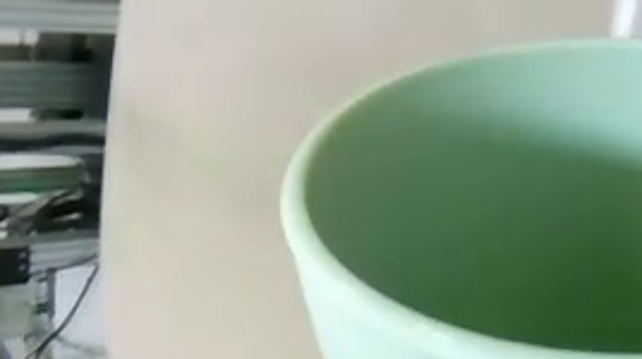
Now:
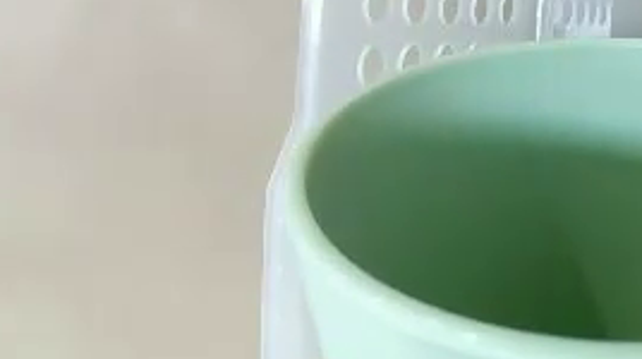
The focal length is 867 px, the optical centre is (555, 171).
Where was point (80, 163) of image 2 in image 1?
hidden
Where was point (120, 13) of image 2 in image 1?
out of view
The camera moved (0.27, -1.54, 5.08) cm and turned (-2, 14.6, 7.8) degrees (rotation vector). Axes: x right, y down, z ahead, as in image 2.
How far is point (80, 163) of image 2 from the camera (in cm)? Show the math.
In image 1: hidden, so can't triangulate
Depth by eye ≈ 29.6 cm
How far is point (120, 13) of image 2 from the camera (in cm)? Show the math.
In image 1: out of view, so can't triangulate
Depth by eye ≈ 27.4 cm
